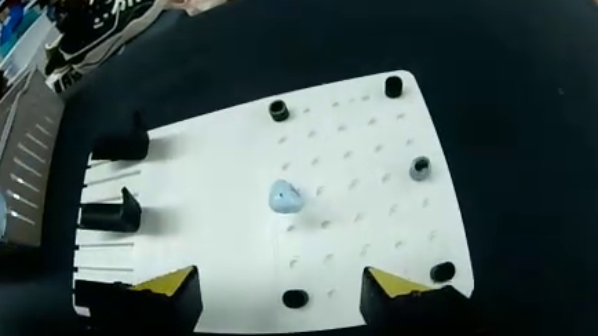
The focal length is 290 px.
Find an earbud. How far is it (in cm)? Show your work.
Location: (284, 194)
Edges: (269, 196), (303, 196)
Size in the image = 303 − 269 = 34 px
Physical size ≈ 1.8 cm
Distance from the camera = focal length × physical size ÷ size in the image = 290 × 1.8 ÷ 34 = 15.4 cm
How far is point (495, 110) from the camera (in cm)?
16.7
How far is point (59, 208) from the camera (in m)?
0.25
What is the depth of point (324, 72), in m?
0.22
